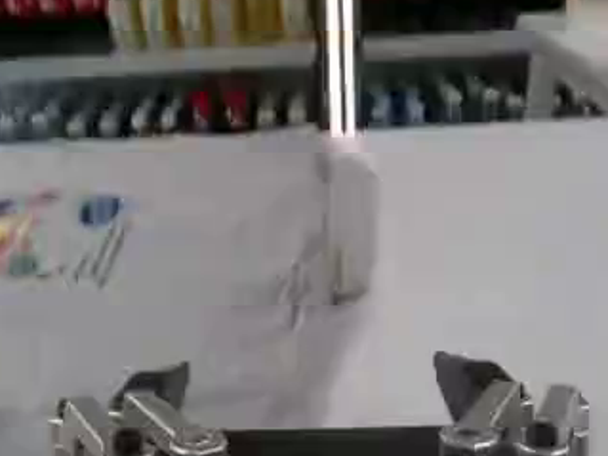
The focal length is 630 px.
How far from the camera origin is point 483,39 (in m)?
1.293

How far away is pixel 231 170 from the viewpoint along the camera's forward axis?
0.573 metres

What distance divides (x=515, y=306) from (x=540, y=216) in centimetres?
12.4

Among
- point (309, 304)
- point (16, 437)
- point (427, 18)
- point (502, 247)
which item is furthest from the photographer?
point (427, 18)

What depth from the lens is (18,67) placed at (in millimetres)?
1330

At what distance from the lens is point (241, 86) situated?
1493 mm

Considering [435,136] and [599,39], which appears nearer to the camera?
[435,136]

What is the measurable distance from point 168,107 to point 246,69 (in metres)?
0.216

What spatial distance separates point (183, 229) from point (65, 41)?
1.067 m

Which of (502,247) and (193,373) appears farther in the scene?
(502,247)

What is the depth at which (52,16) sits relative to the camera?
1.332 meters

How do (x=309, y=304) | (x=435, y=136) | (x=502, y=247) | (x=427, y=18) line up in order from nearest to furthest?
(x=309, y=304)
(x=502, y=247)
(x=435, y=136)
(x=427, y=18)

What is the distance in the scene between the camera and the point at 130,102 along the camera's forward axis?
1.547m

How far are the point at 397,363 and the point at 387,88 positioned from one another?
1.268m

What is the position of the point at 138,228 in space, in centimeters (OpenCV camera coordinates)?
(-12.7, 0.0, 48.1)

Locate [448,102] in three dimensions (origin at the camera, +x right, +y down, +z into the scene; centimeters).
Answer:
(31.4, -27.2, 137.9)

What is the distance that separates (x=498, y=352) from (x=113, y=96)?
143.1 centimetres

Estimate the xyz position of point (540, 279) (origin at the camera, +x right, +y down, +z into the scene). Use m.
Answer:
(0.149, 0.033, 0.398)

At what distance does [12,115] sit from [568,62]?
1.194 meters

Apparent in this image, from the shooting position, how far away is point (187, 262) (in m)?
0.433

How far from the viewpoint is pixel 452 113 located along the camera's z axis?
1374 mm

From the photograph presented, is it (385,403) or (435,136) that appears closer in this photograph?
(385,403)

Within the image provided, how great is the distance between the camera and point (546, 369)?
32.6 cm
